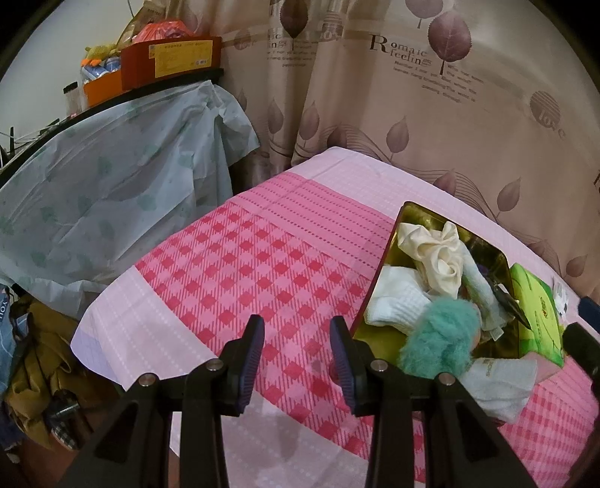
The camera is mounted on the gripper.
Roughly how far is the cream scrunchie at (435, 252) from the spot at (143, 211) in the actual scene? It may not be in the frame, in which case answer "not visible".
69.9 centimeters.

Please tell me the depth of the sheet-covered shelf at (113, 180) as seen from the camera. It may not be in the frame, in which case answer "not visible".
44.8 centimeters.

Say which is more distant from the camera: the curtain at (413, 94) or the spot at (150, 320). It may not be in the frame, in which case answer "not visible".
The curtain at (413, 94).

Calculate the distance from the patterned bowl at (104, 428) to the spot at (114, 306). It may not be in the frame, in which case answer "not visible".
not visible

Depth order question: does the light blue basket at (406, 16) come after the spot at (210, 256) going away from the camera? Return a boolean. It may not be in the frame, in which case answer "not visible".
not visible

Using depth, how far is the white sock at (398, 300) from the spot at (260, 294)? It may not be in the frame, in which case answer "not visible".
12.8 centimeters.

